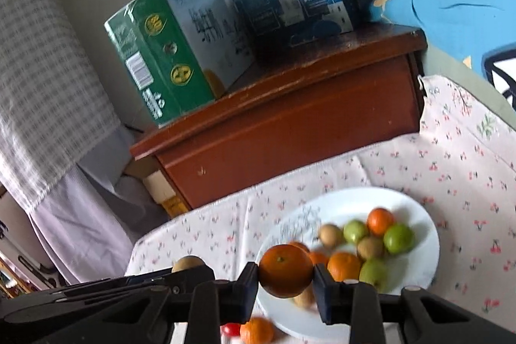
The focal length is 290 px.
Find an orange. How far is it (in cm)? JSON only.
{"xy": [284, 268], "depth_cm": 13.6}
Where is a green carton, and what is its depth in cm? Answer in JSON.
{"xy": [180, 39], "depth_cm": 32.6}
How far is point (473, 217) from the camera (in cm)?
26.9
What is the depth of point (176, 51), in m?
0.336
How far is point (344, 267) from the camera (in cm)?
26.3
